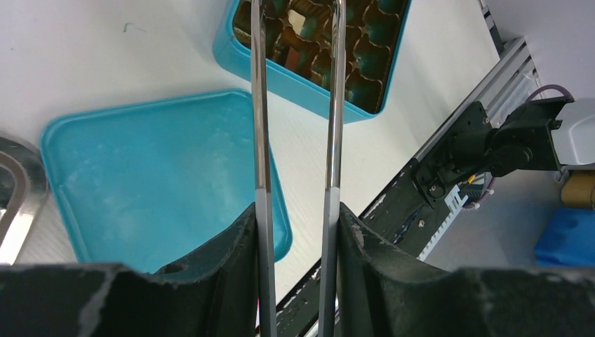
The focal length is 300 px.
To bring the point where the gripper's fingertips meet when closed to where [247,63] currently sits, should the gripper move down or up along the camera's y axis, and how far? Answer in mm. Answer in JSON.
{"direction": "up", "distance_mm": 118}

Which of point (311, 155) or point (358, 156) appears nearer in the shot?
point (311, 155)

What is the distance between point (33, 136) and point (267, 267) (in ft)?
0.775

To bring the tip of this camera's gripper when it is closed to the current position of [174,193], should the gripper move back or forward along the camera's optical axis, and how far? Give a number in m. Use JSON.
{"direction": "forward", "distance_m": 0.132}

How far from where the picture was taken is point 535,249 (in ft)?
1.946

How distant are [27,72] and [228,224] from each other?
204 mm

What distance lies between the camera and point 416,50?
1.448 feet

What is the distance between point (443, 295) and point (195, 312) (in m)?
0.040

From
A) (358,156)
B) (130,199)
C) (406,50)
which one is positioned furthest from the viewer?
(406,50)

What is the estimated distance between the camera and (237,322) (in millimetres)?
81

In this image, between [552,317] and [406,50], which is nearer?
[552,317]

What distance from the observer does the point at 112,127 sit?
0.846 feet

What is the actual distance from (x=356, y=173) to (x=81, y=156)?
288 millimetres

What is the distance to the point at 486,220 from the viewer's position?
52.1cm

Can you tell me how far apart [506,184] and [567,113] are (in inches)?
9.92

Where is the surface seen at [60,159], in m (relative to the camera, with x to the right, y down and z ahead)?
(-0.194, -0.008, 0.240)

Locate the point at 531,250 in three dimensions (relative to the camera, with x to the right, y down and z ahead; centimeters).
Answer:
(45.1, 16.0, 59.1)

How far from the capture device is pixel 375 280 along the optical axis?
0.201 feet

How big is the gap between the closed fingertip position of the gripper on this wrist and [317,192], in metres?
0.212

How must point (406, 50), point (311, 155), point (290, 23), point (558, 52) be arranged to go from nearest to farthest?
1. point (290, 23)
2. point (311, 155)
3. point (406, 50)
4. point (558, 52)

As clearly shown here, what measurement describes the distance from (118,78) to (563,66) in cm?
73.5

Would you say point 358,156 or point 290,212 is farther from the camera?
point 358,156

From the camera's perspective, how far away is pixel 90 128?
0.250 meters

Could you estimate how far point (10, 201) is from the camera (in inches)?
8.94

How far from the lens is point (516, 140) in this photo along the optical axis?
360 millimetres

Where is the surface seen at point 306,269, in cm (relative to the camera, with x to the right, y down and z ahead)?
(0.5, 11.6, 35.4)

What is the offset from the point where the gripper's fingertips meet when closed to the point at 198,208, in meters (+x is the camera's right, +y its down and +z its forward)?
(-0.098, 0.019, 0.143)
